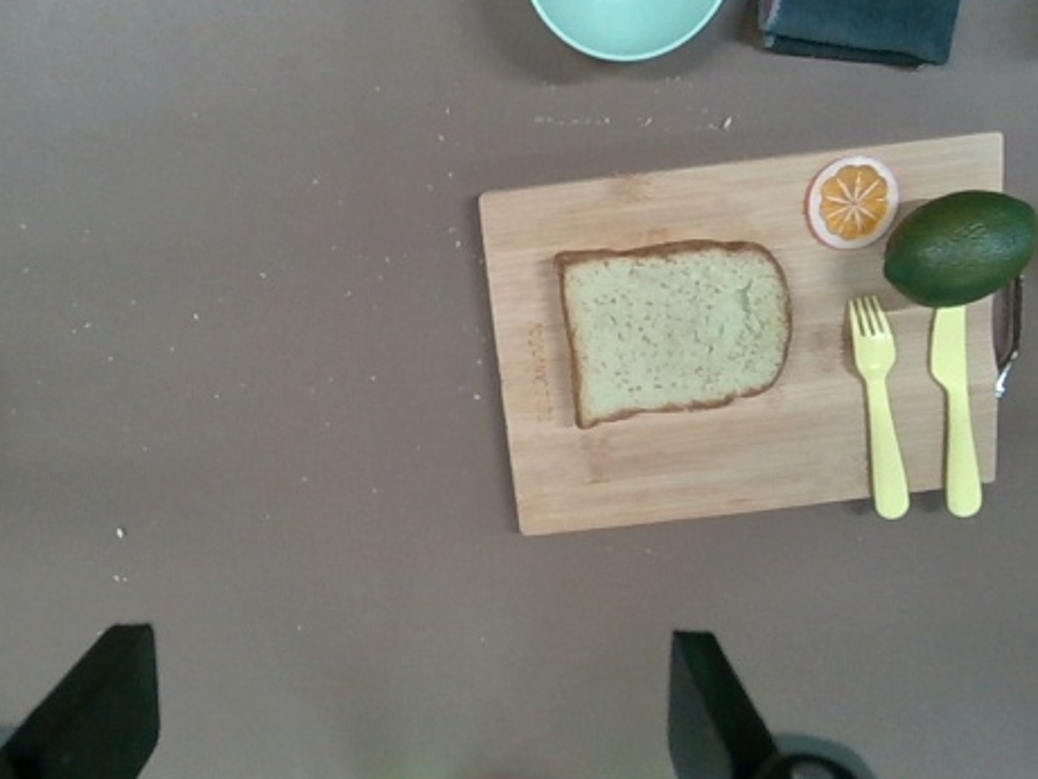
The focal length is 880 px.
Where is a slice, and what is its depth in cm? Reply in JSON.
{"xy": [678, 328], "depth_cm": 55.3}
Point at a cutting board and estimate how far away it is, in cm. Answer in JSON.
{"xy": [781, 448], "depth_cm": 59.1}
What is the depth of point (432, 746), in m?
0.670
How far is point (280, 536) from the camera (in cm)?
62.8
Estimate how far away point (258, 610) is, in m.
0.644
